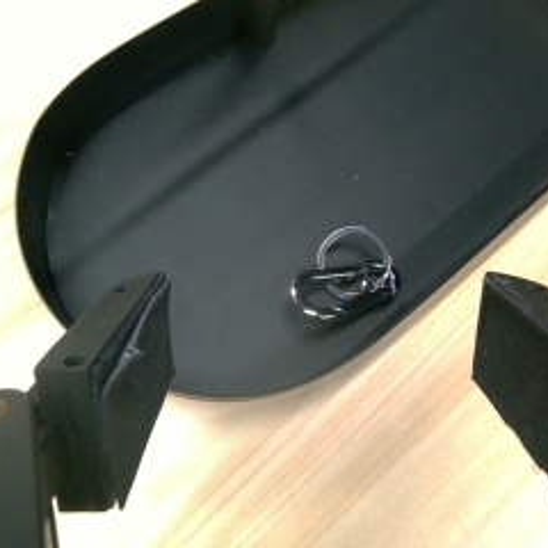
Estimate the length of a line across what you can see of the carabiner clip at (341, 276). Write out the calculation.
Actual size: about 3.3 cm
Edges: (318, 259), (380, 305)
Apparent size = sqrt((380 - 318)^2 + (305 - 259)^2) = 77 px
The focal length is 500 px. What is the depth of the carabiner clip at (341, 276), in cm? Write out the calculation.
Distance from the camera = focal length * actual size / apparent size = 500 * 3.3 / 77 = 21.4 cm
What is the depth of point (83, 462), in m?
0.070
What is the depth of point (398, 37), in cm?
25.3
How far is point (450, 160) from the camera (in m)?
0.234
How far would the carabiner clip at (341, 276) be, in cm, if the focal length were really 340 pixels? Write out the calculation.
Distance from the camera = focal length * actual size / apparent size = 340 * 3.3 / 77 = 14.6 cm
